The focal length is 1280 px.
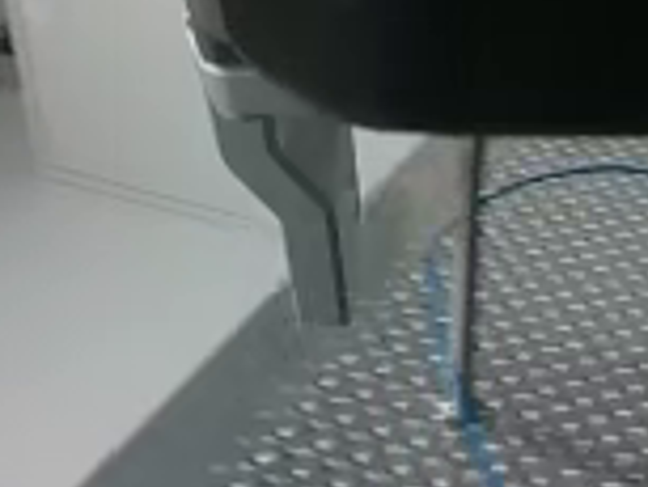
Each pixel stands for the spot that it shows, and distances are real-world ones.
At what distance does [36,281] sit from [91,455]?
0.39 metres

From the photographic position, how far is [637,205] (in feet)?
2.49

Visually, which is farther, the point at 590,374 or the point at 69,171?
the point at 69,171

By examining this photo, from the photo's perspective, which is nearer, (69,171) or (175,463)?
(175,463)

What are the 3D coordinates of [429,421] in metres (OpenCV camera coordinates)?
(0.050, 0.085, 0.610)

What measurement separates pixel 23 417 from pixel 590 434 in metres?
1.15

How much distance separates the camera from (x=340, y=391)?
630mm

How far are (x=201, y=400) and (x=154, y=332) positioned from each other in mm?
1144

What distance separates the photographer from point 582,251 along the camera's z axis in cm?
72.0

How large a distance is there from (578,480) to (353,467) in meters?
0.10

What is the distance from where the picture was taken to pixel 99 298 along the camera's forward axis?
1.83 m

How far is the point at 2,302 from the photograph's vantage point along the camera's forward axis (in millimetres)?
1829

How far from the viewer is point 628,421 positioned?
602mm

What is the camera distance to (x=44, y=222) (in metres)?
2.00

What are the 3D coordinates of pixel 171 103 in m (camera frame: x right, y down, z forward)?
(-0.217, -0.202, 1.895)

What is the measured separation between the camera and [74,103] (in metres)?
2.00

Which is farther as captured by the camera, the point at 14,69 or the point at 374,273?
the point at 14,69
